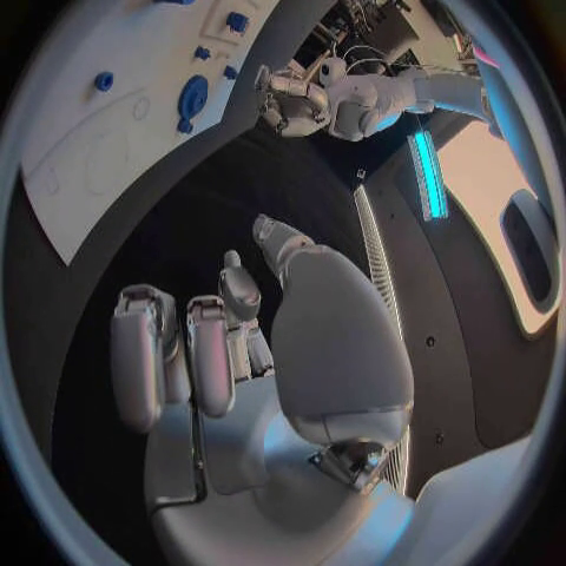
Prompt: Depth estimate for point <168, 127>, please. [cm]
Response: roughly 16.0 centimeters

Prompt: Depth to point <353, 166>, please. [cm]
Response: roughly 237.9 centimeters

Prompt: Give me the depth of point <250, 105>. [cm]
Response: roughly 40.6 centimeters

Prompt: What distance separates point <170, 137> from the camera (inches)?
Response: roughly 7.0 inches

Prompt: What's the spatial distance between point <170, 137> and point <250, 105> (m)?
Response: roughly 0.380 meters

